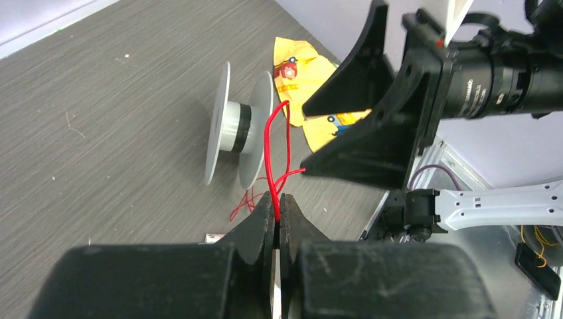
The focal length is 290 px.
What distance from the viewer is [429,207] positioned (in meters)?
0.511

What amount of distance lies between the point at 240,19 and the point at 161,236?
517 mm

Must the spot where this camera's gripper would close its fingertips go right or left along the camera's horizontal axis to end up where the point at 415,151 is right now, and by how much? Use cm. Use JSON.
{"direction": "right", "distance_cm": 9.1}

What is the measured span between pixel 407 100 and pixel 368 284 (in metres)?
0.160

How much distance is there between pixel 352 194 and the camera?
2.094ft

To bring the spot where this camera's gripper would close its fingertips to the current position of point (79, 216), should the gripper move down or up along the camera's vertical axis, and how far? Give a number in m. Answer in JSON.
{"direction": "down", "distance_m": 0.070}

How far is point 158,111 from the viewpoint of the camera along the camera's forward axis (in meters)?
0.544

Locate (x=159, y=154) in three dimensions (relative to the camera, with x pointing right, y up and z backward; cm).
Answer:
(-22.2, 1.2, -51.9)

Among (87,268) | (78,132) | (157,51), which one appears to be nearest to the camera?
(87,268)

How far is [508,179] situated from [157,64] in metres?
0.894

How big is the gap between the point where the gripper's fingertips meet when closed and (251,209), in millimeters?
407

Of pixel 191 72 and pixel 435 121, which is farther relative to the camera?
pixel 191 72

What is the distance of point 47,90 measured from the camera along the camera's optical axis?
48.7cm

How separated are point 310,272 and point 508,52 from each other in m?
0.237

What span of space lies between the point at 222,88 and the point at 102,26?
1.121 ft

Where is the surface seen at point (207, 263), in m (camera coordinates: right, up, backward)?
(-0.008, -0.012, -0.032)

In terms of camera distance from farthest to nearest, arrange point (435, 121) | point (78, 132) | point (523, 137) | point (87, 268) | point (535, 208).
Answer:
1. point (523, 137)
2. point (78, 132)
3. point (535, 208)
4. point (435, 121)
5. point (87, 268)

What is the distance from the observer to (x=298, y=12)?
0.752 m

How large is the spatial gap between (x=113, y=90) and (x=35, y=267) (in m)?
0.310

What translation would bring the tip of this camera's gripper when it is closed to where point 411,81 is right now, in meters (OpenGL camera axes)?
(0.074, 0.062, -0.009)

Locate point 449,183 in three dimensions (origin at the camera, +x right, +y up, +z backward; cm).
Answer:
(44.3, -5.7, -75.3)

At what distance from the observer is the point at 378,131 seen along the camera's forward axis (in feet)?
0.621

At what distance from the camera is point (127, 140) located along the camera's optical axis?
1.665 ft

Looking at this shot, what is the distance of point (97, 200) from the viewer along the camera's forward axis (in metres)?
0.462

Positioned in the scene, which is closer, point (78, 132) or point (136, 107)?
point (78, 132)

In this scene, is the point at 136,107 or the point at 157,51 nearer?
the point at 136,107

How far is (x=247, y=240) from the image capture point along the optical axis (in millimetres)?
81
